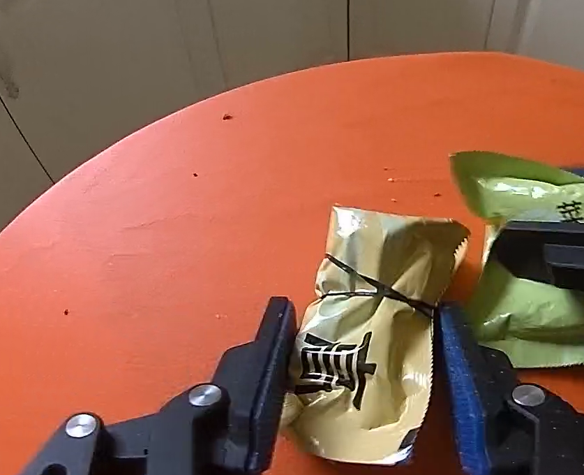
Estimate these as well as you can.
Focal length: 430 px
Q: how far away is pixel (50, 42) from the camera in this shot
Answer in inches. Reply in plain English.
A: Close to 24.5 inches.
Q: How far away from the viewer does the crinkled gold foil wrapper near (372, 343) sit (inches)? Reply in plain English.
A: Somewhere near 4.3 inches.
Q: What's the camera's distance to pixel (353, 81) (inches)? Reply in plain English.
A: About 9.7 inches from the camera.
